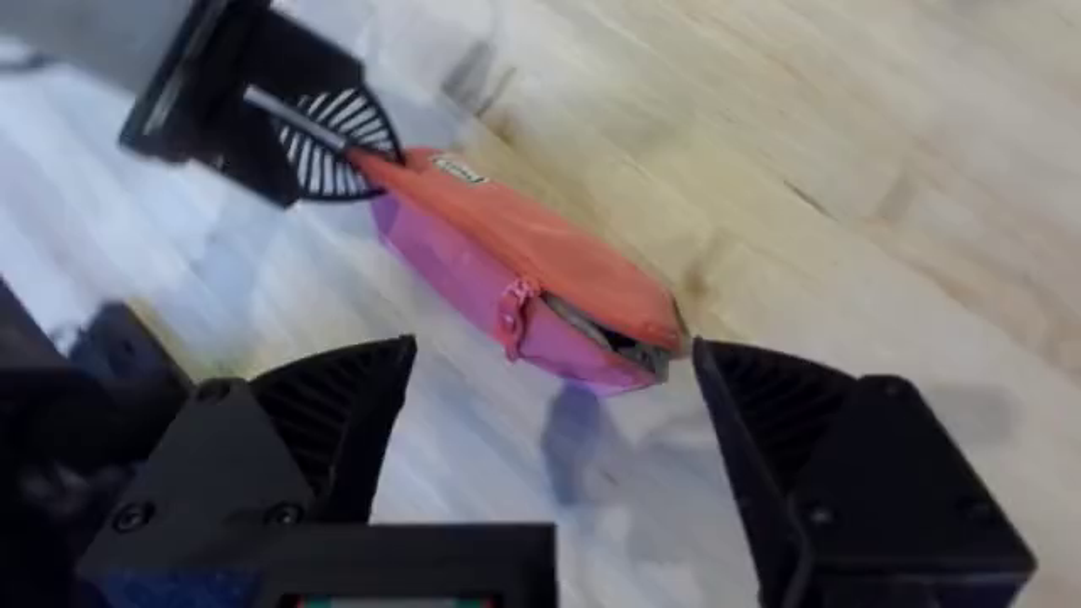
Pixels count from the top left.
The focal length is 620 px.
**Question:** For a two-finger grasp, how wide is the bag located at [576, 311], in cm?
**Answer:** 8.1 cm.

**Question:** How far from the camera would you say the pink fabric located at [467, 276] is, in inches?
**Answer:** 13.8 in.

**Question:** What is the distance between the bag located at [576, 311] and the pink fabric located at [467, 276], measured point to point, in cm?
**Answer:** 7.1 cm.

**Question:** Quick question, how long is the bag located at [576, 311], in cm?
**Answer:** 19.7 cm.

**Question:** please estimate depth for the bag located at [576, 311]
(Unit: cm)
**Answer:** 31.7 cm.

